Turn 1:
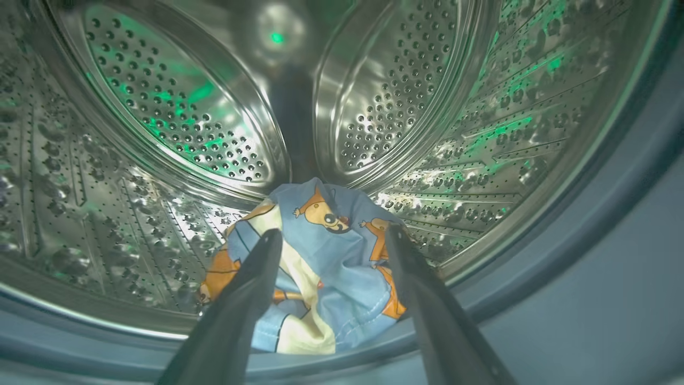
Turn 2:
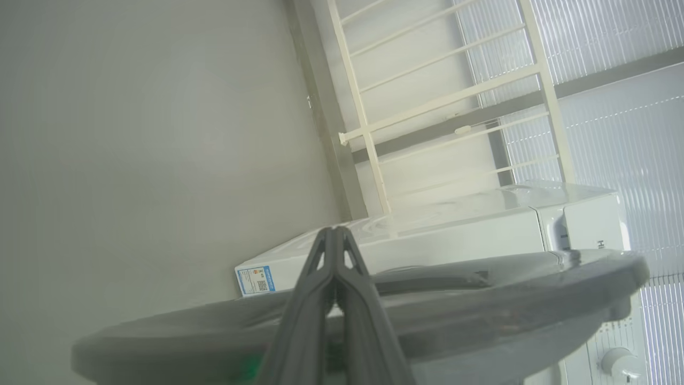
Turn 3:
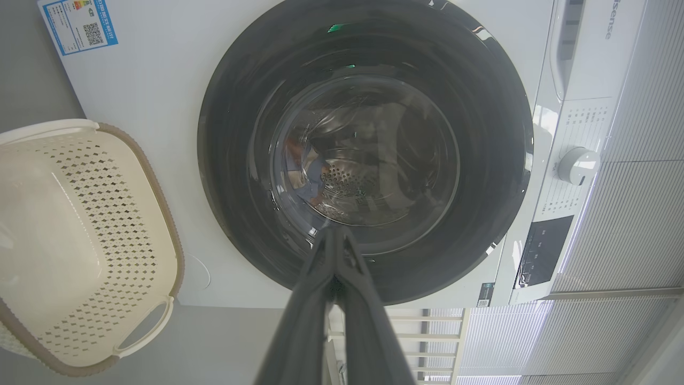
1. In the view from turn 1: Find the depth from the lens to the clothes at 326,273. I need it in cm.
The clothes at 326,273 sit about 16.8 centimeters away.
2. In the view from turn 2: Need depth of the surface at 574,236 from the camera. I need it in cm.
Looks like 39.8 centimeters.
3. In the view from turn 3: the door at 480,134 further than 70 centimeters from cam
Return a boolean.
false
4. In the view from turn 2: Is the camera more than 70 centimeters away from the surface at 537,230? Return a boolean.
false
